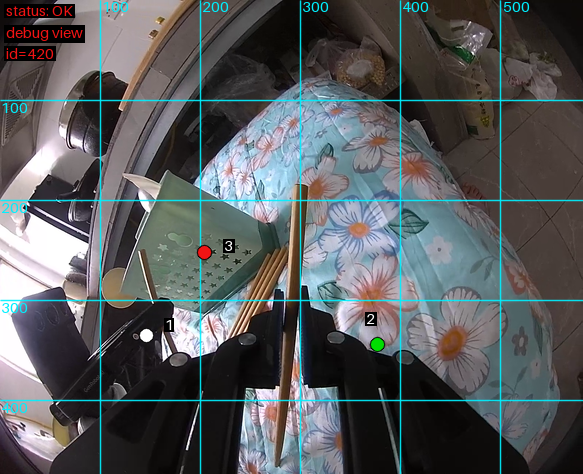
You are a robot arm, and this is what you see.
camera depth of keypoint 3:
0.23m
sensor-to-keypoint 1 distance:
0.14m
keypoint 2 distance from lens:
0.14m
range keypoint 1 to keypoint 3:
0.11m
